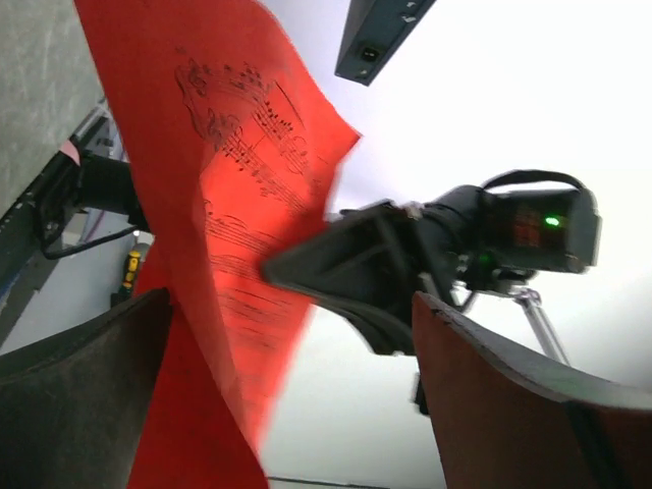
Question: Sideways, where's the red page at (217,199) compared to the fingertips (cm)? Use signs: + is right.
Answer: -4.1

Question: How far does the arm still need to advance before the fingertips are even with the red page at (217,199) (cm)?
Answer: 8.2

